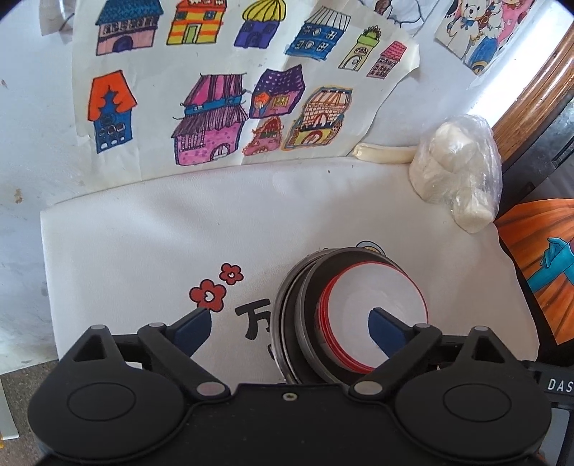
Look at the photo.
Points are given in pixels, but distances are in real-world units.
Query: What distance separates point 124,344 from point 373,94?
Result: 37.5 centimetres
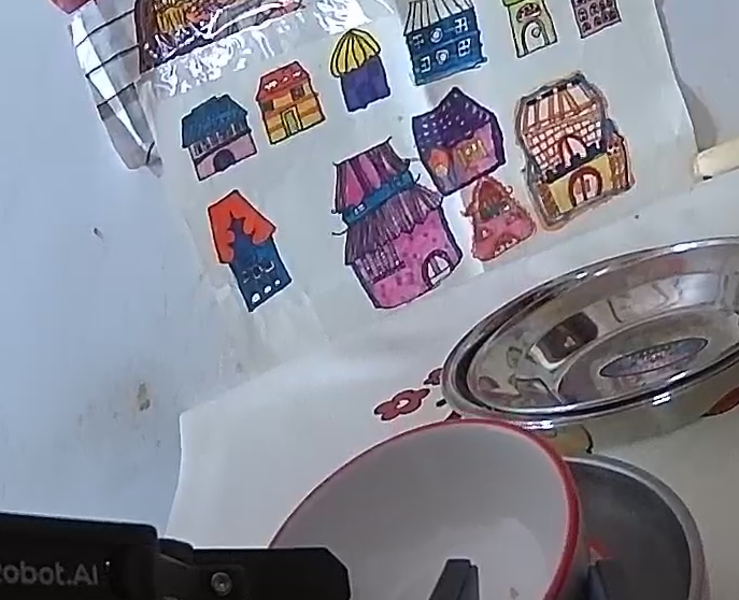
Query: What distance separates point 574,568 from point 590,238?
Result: 44.1 centimetres
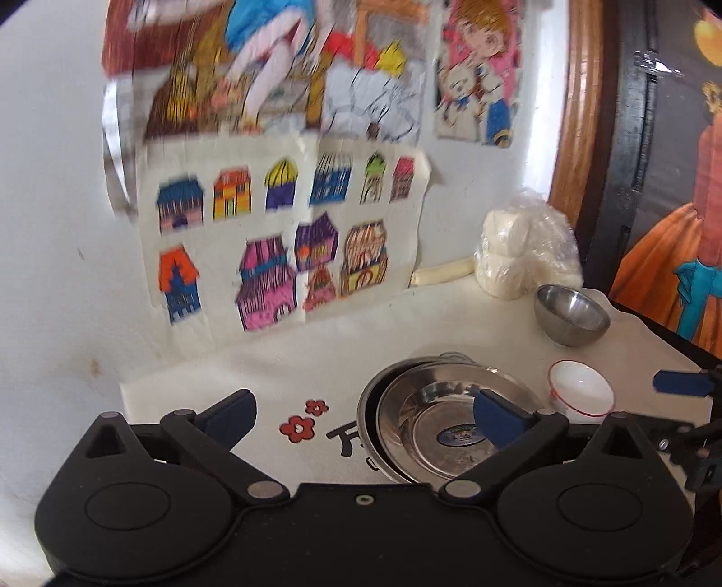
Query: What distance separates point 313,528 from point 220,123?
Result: 31.6 centimetres
